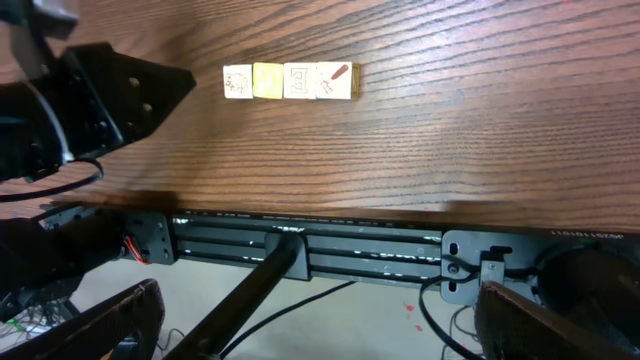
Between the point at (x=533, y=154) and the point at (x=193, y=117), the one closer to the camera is the point at (x=533, y=154).
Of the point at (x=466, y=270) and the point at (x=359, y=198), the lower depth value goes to the point at (x=466, y=270).
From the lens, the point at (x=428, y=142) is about 285 mm away.
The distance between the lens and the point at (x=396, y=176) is 303 mm.
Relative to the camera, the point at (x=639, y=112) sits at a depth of 229 mm.
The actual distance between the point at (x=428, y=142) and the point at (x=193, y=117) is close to 254 mm.
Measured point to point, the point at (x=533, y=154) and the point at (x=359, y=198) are 151 mm apart.
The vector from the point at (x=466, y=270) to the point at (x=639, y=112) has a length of 168 mm.
